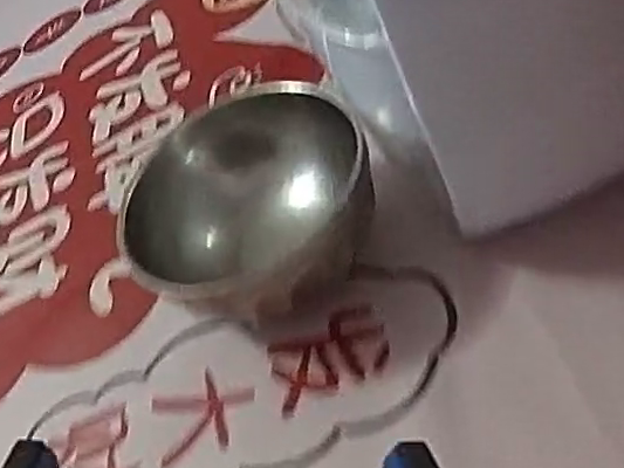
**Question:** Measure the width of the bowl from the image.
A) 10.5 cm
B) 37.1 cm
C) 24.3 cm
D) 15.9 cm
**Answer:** A

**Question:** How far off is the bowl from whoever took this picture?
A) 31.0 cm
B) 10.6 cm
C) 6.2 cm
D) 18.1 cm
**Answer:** A

